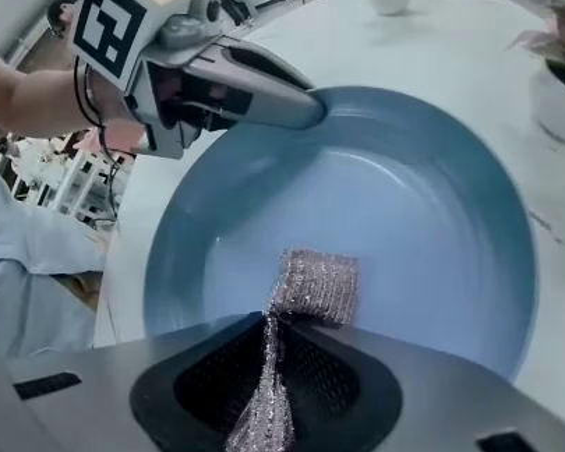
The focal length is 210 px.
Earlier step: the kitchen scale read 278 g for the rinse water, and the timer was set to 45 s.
Prompt: Is the spot at [382, 262] or the spot at [154, 310] the nearer one?
Response: the spot at [382, 262]

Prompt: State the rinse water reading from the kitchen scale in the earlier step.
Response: The kitchen scale read 278 g for the rinse water.

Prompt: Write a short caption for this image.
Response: Gripper scrubbing a blue dish

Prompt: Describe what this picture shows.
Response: A gripper holds a sparkly, pinkish-silver scrubbing pad over a round blue dish on a white table, while a second gripper touches the dish's rim.

Prompt: How far is the spot at [331, 253] from me, looking through this camera? Use millimeters.
Response: 137 mm

